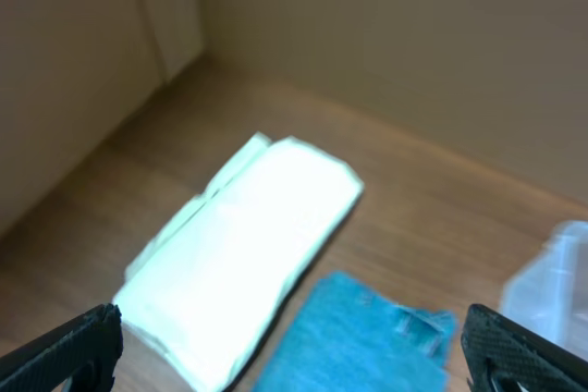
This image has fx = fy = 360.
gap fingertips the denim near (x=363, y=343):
32.4 centimeters
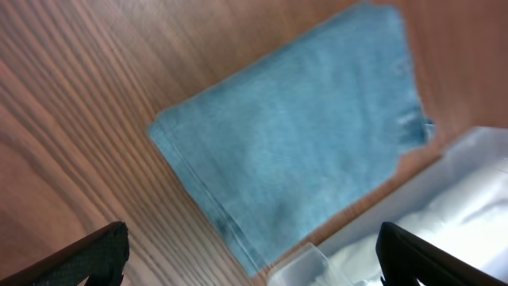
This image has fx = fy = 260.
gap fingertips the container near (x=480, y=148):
38.9 centimeters
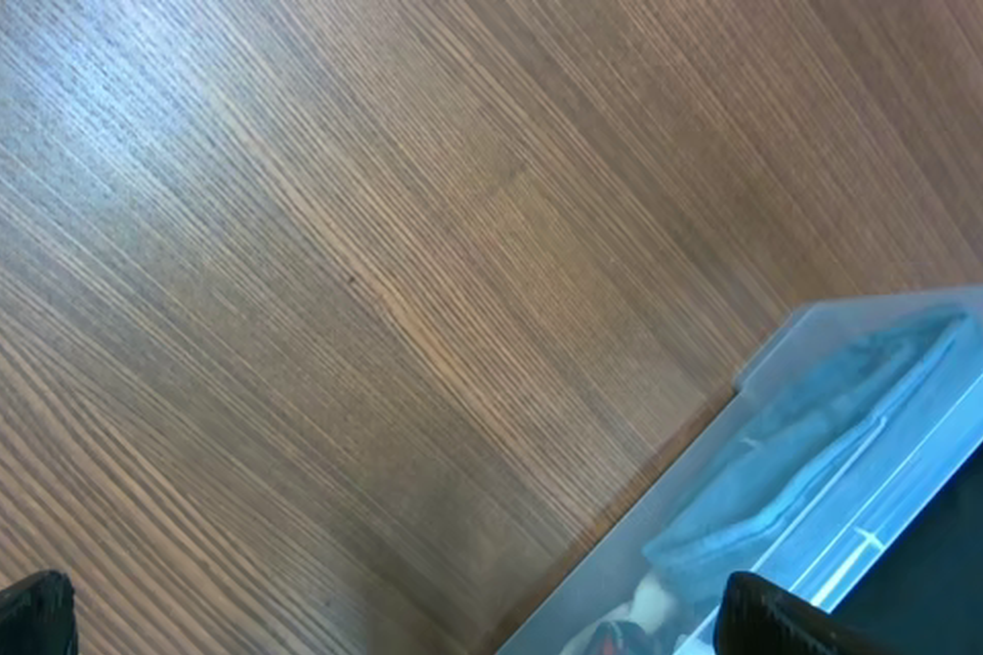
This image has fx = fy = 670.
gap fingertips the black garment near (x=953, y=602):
28.0 centimeters
